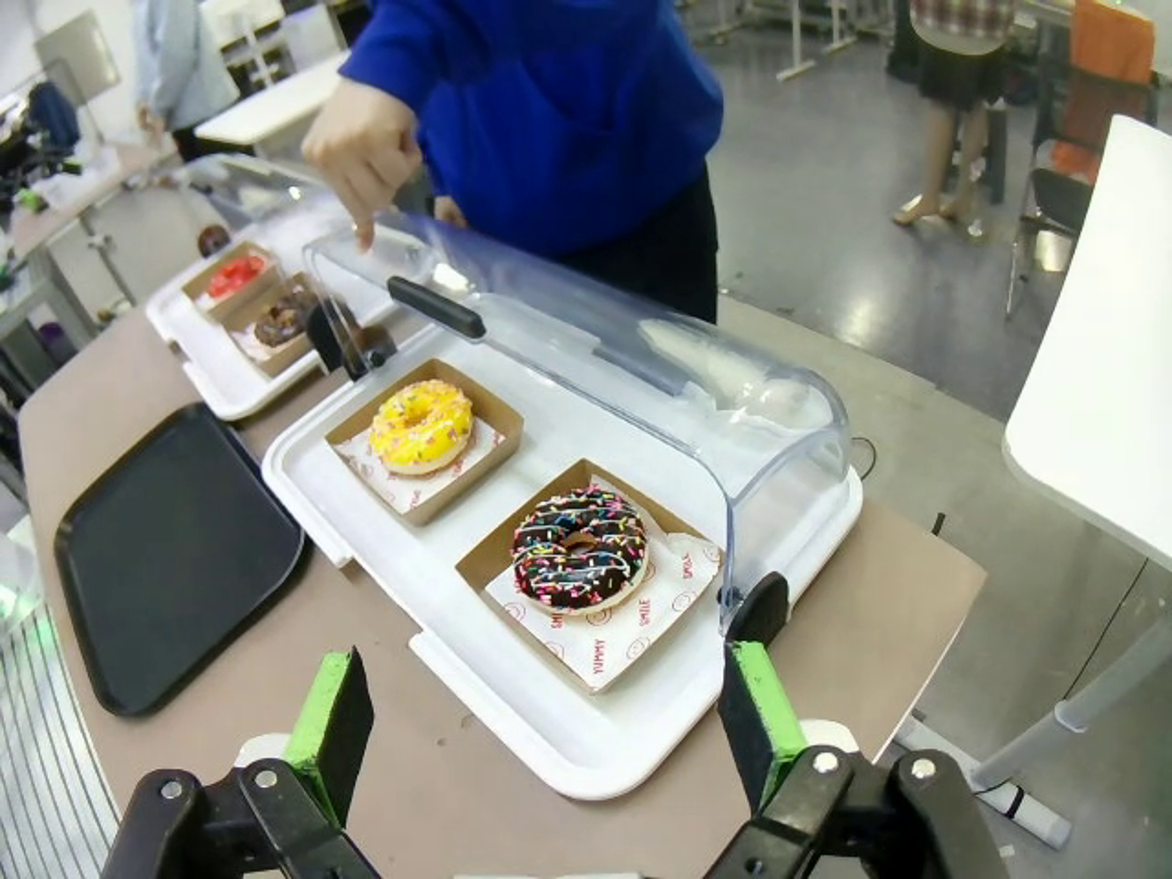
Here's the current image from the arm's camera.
Operator: Between saying the black tray @ (176, 548) is on the photo's right and saying it is on the photo's left, which is accurate, the second or the first?
Robot: the second
Operator: Is the black tray @ (176, 548) closer to the right or left edge of the photo?
Robot: left
